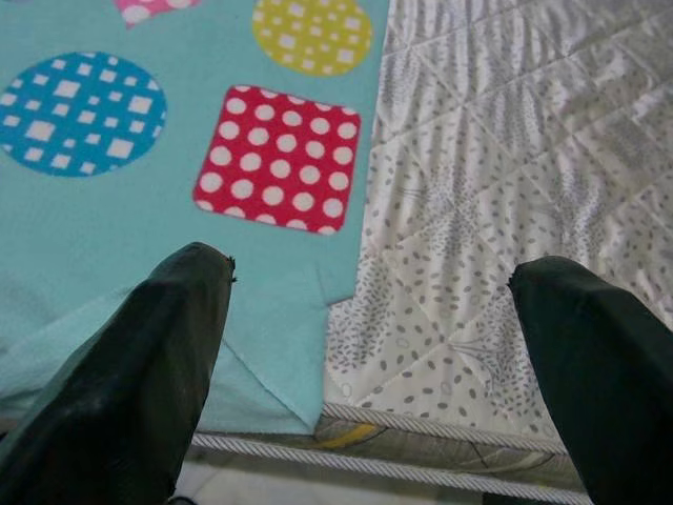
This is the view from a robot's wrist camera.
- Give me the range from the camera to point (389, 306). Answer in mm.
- 369 mm
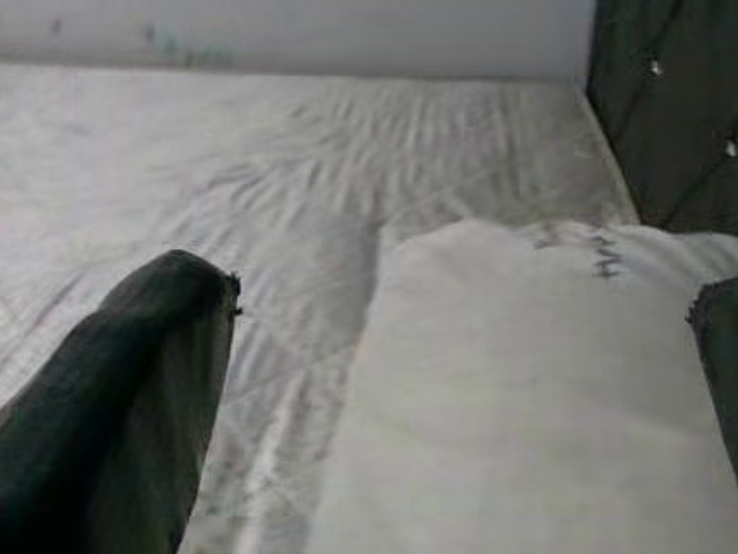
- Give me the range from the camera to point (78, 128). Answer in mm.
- 1100 mm
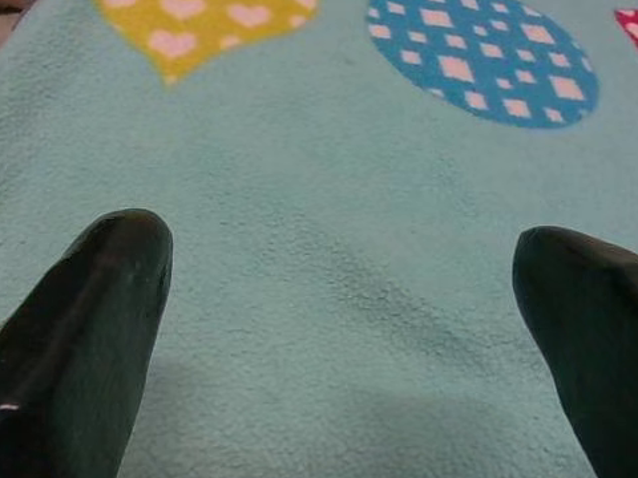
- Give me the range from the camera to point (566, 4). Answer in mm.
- 344 mm
